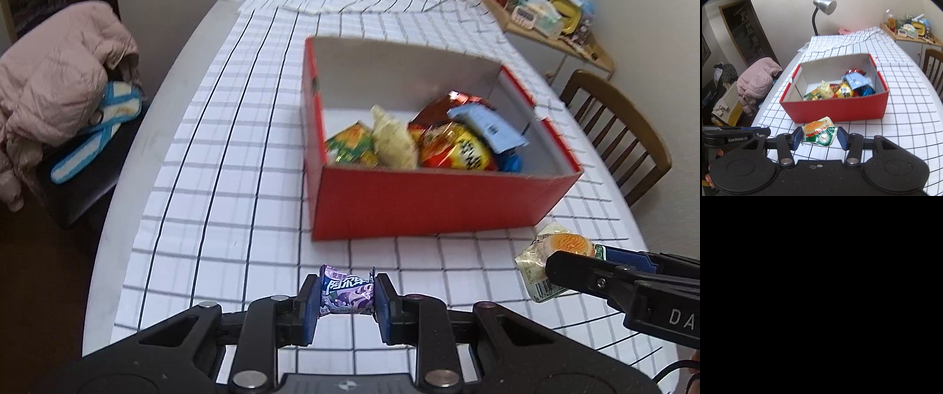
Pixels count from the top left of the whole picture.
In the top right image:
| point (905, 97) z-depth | 31.2 cm. |
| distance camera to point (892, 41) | 61.0 cm. |
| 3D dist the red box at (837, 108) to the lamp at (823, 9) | 77.9 cm. |
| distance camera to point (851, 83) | 31.0 cm. |
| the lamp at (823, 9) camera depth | 61.1 cm. |
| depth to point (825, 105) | 27.0 cm. |
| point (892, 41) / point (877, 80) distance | 61.7 cm. |
